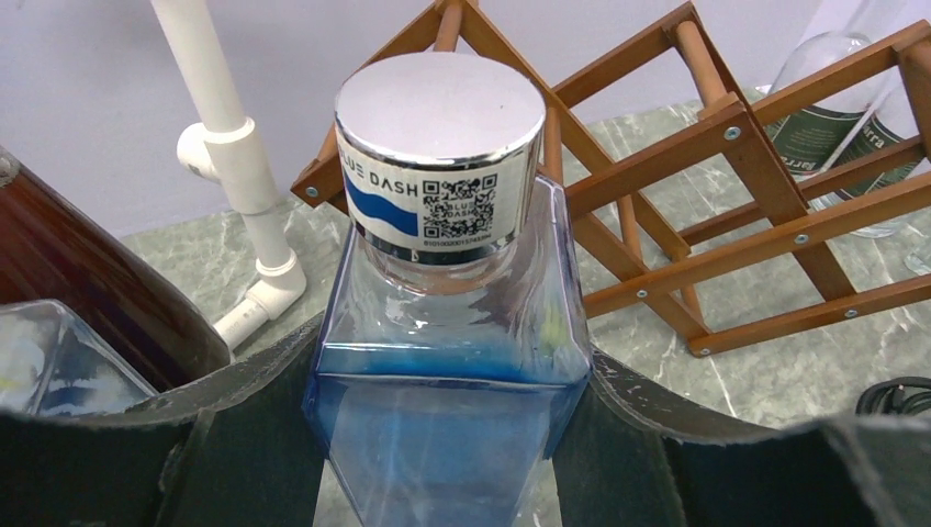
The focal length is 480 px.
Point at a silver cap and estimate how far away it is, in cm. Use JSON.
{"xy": [440, 112], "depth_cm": 7.4}
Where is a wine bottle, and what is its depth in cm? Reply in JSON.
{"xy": [806, 134], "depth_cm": 49.4}
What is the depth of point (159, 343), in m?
0.23
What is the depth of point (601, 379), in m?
0.09
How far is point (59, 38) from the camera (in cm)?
34.7
